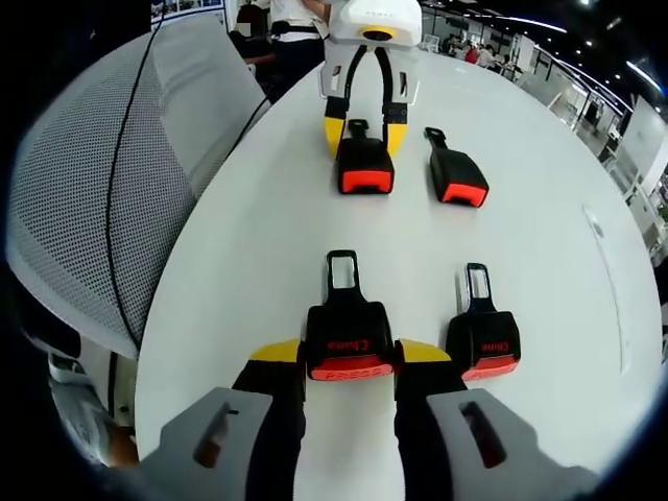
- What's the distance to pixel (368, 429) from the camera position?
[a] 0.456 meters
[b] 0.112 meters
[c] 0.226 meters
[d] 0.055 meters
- [b] 0.112 meters
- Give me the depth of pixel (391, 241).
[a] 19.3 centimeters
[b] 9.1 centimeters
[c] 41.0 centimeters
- [a] 19.3 centimeters
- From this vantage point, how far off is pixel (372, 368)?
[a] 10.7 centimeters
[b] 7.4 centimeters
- [a] 10.7 centimeters
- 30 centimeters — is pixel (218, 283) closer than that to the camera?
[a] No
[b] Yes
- [b] Yes
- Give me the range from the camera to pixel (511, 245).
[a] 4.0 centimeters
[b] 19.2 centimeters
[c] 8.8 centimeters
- [b] 19.2 centimeters
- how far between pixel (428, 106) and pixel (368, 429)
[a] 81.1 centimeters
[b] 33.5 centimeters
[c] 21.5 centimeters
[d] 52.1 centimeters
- [d] 52.1 centimeters
